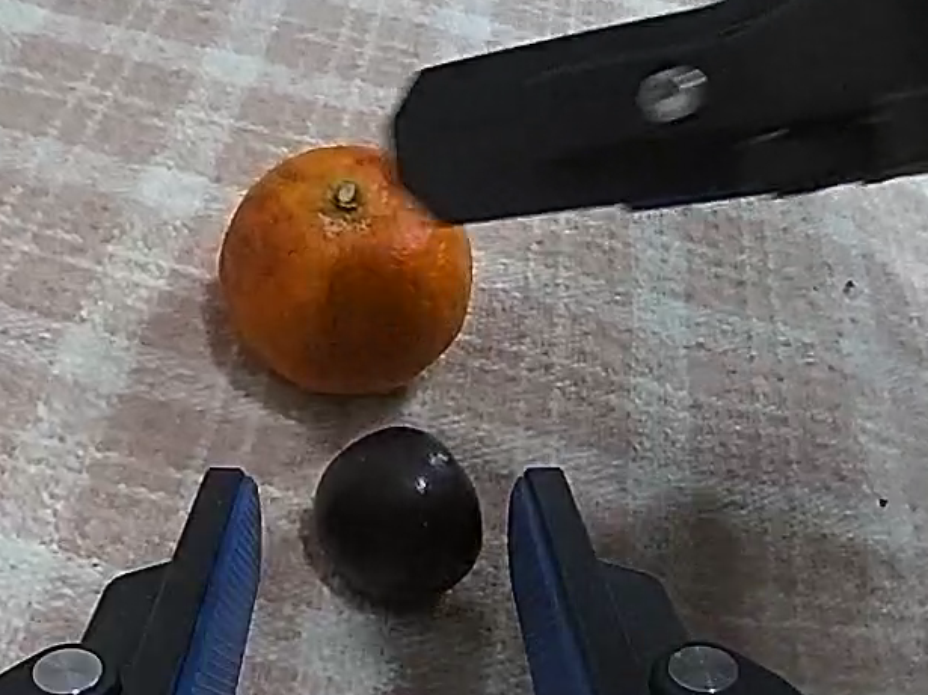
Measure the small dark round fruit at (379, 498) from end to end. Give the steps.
True size ≈ 2.4 cm
Opposite edges: (342, 449), (447, 588)
Size in pixels = sqrt((447 - 342)^2 + (588 - 449)^2) = 174 px
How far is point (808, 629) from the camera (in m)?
0.137
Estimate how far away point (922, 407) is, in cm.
17.7
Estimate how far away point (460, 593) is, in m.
0.129
